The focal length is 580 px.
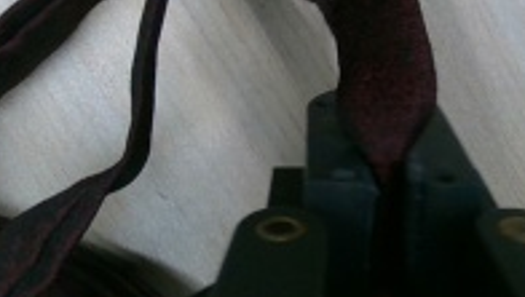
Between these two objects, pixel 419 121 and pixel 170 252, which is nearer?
pixel 419 121

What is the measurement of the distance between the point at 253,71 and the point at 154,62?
0.02m

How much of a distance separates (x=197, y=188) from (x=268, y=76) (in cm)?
2.7

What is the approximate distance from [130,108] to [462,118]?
66 mm

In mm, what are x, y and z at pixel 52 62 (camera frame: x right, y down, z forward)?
(-40, -17, 115)

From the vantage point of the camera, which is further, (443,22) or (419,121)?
(443,22)

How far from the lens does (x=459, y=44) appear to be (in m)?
0.11

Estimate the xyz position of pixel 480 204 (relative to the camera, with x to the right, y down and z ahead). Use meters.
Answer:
(0.029, 0.007, 0.075)

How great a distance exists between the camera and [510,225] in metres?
0.07

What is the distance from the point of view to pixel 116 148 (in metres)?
0.12

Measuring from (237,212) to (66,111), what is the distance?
0.04 m

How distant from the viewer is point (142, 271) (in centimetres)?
12.4

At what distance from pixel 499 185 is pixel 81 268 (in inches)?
3.21

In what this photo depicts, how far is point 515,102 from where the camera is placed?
0.375ft

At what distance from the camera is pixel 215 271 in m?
0.12

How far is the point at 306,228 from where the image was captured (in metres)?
0.07

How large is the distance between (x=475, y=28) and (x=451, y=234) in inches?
2.09

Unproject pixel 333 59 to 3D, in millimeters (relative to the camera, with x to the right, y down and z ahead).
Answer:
(14, -18, 114)

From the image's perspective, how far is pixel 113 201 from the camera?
0.12 m

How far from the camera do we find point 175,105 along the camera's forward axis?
11.6 cm

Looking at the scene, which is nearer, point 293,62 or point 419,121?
point 419,121
